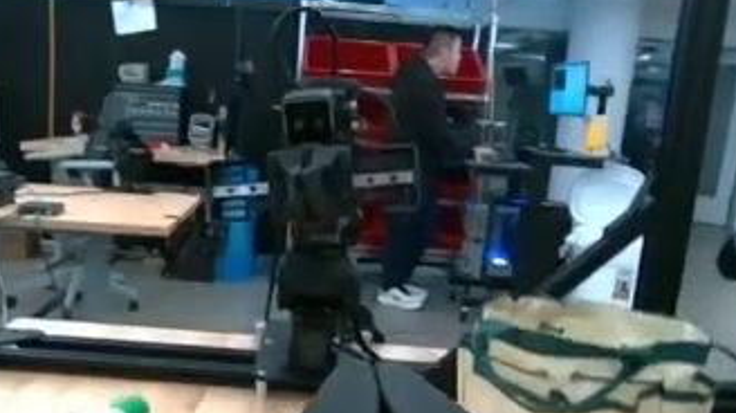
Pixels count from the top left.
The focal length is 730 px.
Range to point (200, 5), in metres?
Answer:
4.968 metres
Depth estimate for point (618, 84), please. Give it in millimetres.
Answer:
5144 millimetres
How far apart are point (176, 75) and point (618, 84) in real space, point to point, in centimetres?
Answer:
298.0 centimetres
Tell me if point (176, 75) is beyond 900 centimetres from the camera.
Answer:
No
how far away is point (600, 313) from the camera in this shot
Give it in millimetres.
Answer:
700 millimetres
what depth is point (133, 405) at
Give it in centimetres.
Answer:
32.3 centimetres
